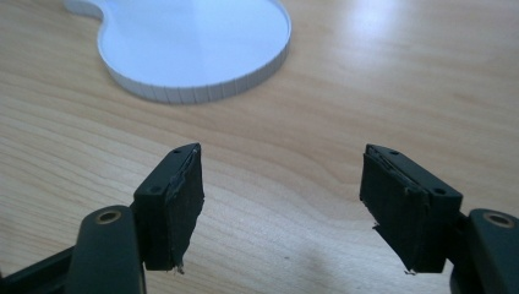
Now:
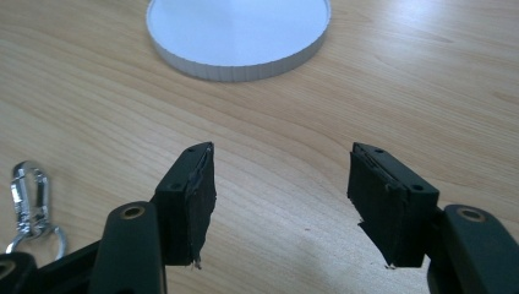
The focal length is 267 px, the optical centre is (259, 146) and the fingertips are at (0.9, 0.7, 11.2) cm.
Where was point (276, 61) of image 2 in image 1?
[239, 77]
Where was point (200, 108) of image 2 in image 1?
[161, 134]
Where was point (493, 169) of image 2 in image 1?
[466, 170]
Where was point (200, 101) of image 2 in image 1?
[161, 126]
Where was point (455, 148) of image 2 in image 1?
[428, 152]
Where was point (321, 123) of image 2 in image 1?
[291, 138]
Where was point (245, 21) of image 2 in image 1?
[207, 39]
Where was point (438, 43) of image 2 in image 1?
[397, 50]
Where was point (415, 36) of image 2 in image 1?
[375, 44]
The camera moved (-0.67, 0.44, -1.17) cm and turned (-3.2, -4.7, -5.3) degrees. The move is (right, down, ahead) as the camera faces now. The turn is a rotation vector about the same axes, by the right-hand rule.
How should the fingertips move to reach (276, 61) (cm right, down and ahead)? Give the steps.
In image 1: (239, 77)
Lens distortion: small
Without the rotation = (239, 77) rotated by (3.2, 4.7, 5.3) degrees = (268, 60)
Shift in x = 268 - 276 = -8 px, too small to triangulate
Depth by eye ≈ 20.7 cm
Right of the camera = (x - centre x) * depth / focal length = (276 - 259) * 20.7 / 267 = 1.3 cm
Down from the camera = (y - centre y) * depth / focal length = (61 - 146) * 20.7 / 267 = -6.6 cm
From the fingertips = (right, down, depth) - fingertips = (1.3, -6.6, 20.7) - (0.9, 0.7, 11.2) = (0.4, -7.3, 9.5) cm
Would closing now pinch that exact spot? no
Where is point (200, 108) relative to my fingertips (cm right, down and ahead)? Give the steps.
In image 1: (161, 134)
Lens distortion: small
Without the rotation = (161, 134) rotated by (3.2, 4.7, 5.3) degrees = (187, 112)
Shift in x = 187 - 200 = -13 px
Pixels from centre = 187 - 259 = -72 px
Depth = (focal length * move right - pixels from centre * move ahead) / shift = (267 * (-0.67) - (-72) * (-1.17)) / (-13) = (-178.89 - 84.24) / (-13) = -263.13 / (-13) = 20.2 cm
Right of the camera = (x - centre x) * depth / focal length = (200 - 259) * 20.2 / 267 = -4.5 cm
Down from the camera = (y - centre y) * depth / focal length = (108 - 146) * 20.2 / 267 = -2.9 cm
From the fingertips = (right, down, depth) - fingertips = (-4.5, -2.9, 20.2) - (0.9, 0.7, 11.2) = (-5.4, -3.6, 9.0) cm
Would closing now pinch that exact spot? no
